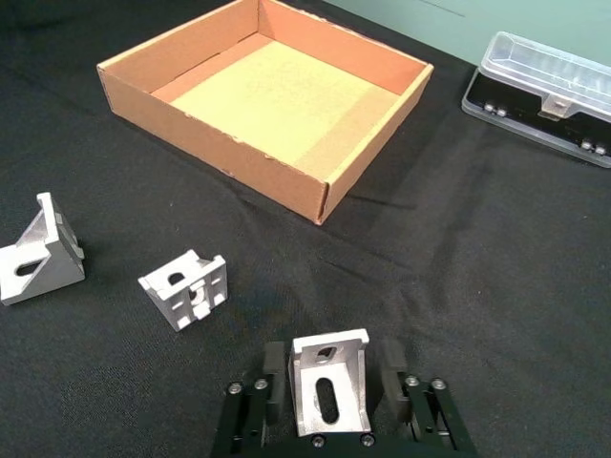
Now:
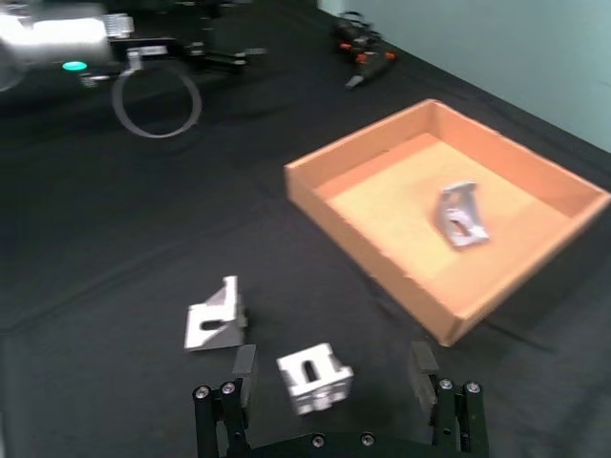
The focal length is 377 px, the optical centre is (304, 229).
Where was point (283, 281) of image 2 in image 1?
[123, 199]
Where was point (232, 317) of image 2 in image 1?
[56, 239]
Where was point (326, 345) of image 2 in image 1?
[191, 252]
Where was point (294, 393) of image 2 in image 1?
[162, 299]
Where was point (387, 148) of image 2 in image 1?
[218, 49]
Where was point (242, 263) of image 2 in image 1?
[61, 190]
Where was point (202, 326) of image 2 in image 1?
[19, 271]
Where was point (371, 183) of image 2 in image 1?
[209, 85]
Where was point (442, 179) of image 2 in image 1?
[283, 75]
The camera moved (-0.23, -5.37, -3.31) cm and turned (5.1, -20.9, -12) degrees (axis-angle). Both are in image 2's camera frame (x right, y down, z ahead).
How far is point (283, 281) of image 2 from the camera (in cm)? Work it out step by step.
Same point in image 1: (123, 199)
Lens distortion: small
Without the rotation = (123, 199) rotated by (-5.1, 20.9, 12) degrees = (278, 214)
Parallax in y = 214 - 281 = -67 px
Pixels from centre = 214 - 229 = -15 px
Depth = (focal length × move down - pixels from centre × move ahead) / parallax = (377 × (-5.37) - (-15) × (-3.31)) / (-67) = (-2024.49 - 49.65) / (-67) = -2074.14 / (-67) = 31.0 cm
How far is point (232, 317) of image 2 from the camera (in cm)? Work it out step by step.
Same point in image 1: (56, 239)
Lens distortion: small
Without the rotation = (56, 239) rotated by (-5.1, 20.9, 12) degrees = (219, 238)
Parallax in y = 238 - 317 = -79 px
Pixels from centre = 238 - 229 = 9 px
Depth = (focal length × move down - pixels from centre × move ahead) / parallax = (377 × (-5.37) - 9 × (-3.31)) / (-79) = (-2024.49 - (-29.79)) / (-79) = -1994.7 / (-79) = 25.2 cm
